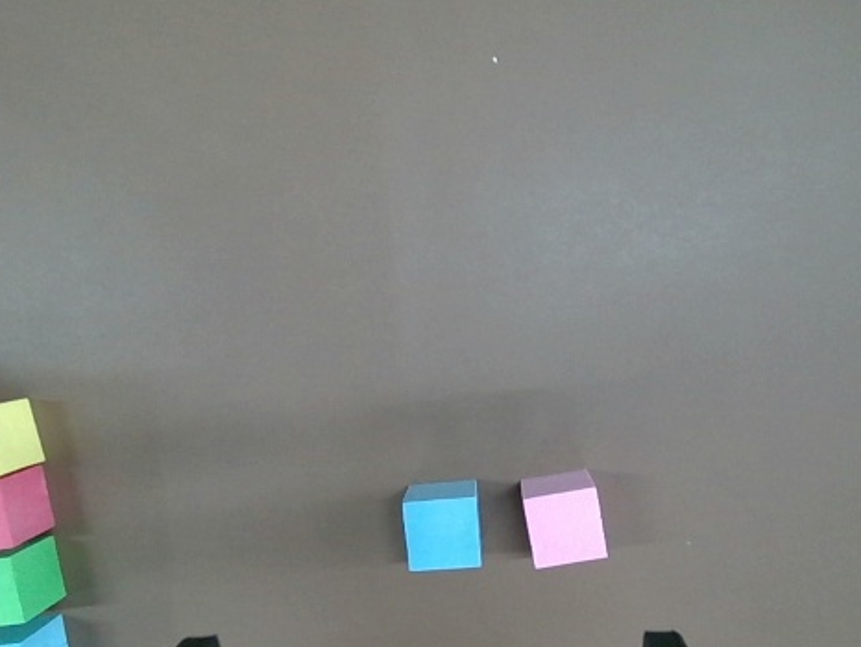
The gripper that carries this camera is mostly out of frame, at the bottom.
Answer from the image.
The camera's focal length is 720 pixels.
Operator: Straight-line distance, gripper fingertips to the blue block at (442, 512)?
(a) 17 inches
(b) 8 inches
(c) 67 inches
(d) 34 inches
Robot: a
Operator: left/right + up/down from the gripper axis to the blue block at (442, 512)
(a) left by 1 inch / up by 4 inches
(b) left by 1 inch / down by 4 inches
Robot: b
